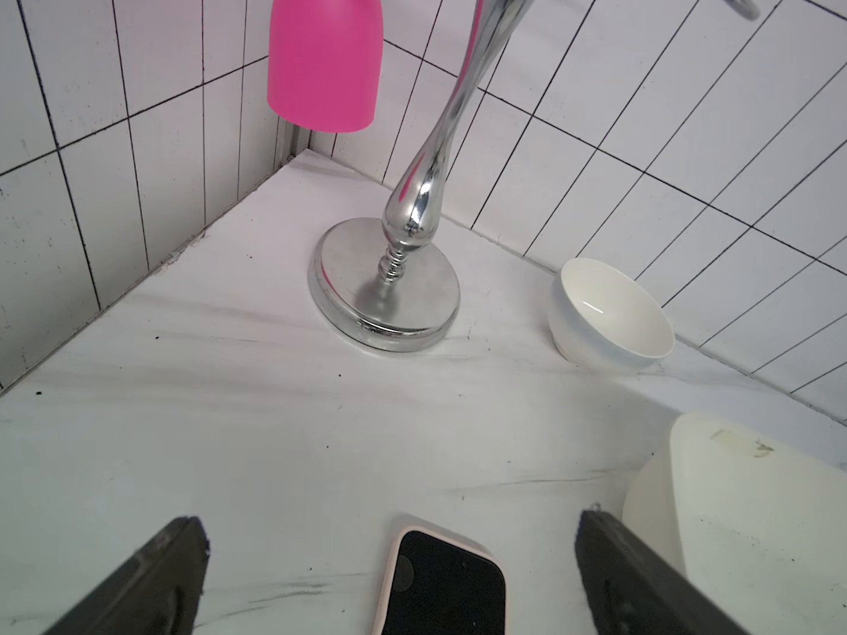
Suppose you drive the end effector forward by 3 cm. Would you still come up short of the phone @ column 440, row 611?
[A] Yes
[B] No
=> A
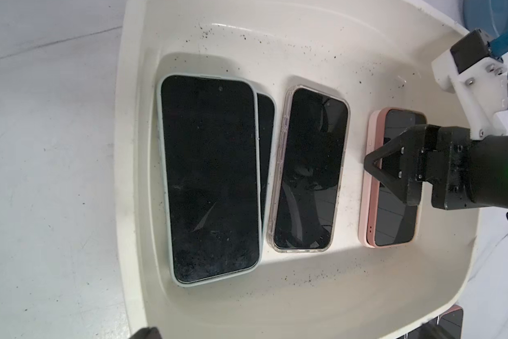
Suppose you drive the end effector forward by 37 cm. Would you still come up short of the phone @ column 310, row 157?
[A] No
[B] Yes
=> A
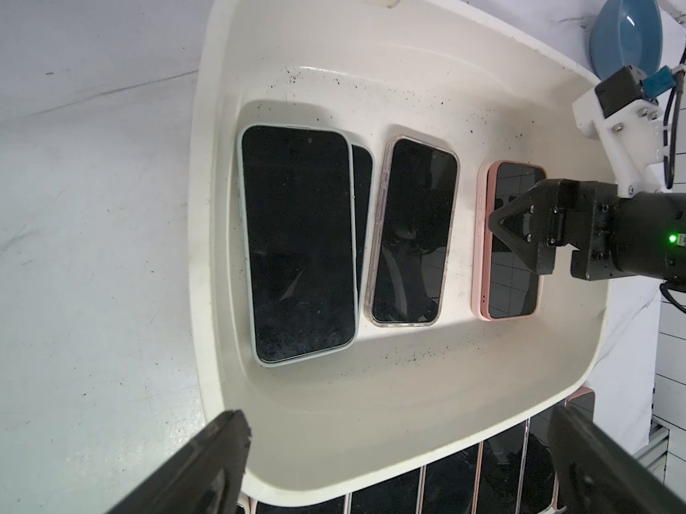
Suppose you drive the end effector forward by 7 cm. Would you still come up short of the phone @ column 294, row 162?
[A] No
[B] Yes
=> B
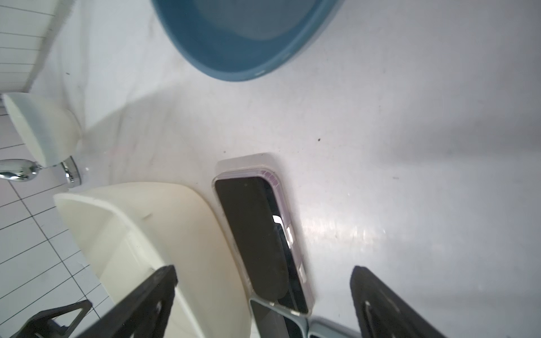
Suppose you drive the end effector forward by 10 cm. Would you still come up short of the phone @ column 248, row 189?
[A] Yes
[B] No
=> B
